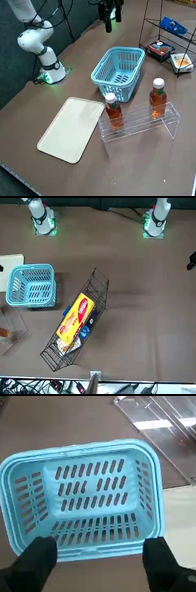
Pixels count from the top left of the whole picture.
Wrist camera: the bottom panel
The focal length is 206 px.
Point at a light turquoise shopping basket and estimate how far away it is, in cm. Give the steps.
Pixel: (79, 448)
Edges: (1, 512), (162, 492)
Size in the image = sqrt((162 - 1)^2 + (512 - 492)^2) = 162 px
True size: about 32.0 cm
Depth = focal length * true size / size in the image = 206 * 32.0 / 162 = 40.7 cm
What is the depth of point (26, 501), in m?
0.466
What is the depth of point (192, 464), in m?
0.565
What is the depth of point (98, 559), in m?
0.619
